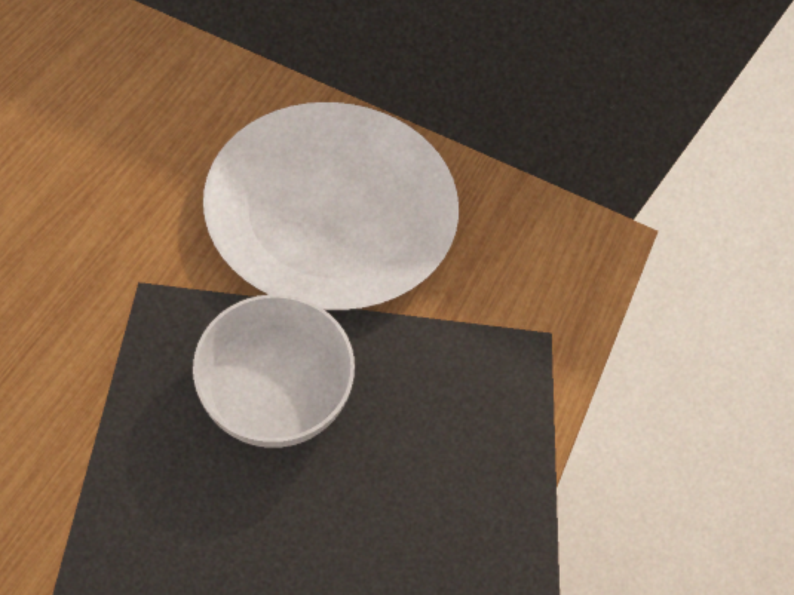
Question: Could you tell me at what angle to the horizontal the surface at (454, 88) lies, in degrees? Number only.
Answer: 90

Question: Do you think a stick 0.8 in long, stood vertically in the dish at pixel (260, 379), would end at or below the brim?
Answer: yes

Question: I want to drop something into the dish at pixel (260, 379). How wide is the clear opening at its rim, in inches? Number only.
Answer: 4.6

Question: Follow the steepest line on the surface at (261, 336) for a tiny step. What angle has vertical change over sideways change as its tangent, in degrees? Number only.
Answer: 0

